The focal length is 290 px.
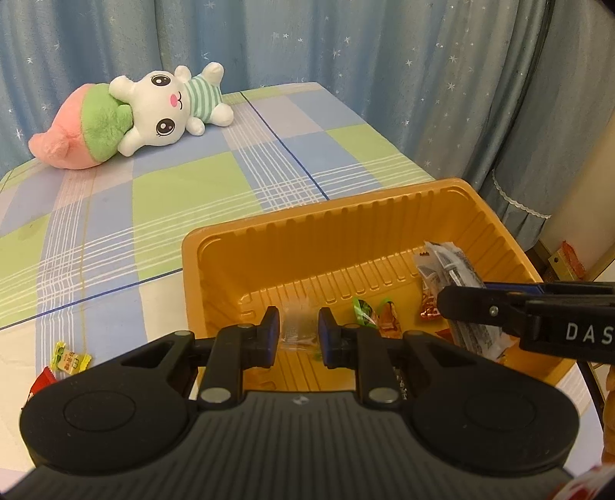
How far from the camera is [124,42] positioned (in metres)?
0.364

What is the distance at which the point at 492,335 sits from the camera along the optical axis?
130mm

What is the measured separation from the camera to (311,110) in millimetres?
476

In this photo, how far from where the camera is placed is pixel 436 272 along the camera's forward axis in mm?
162

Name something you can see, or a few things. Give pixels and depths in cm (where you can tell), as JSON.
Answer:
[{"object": "blurred clear-wrapped candy", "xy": [295, 334]}, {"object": "green candy", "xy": [363, 309], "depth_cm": 21.9}, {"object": "yellow-green candy", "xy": [69, 357], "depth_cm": 18.2}, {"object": "red wrapper", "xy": [40, 384]}, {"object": "plush rabbit", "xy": [153, 111], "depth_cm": 34.4}, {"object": "orange candy", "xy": [388, 317], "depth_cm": 21.4}]

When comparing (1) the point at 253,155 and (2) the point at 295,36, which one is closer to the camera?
(1) the point at 253,155

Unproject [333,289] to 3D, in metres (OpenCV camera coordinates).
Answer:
(0.029, 0.041, 0.254)

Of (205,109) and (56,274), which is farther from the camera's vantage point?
(205,109)

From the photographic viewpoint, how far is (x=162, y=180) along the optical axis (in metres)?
0.346

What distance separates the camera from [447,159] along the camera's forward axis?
43.21 inches

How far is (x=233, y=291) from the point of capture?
0.236m

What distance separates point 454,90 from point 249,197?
3.289ft

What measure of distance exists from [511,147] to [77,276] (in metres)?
1.364

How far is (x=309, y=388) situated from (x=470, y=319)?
0.427 feet

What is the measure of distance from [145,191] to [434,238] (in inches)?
13.94

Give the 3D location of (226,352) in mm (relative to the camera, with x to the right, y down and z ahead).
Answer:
(-23, 34, 83)

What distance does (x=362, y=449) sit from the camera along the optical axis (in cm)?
4.5

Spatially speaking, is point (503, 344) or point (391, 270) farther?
point (391, 270)
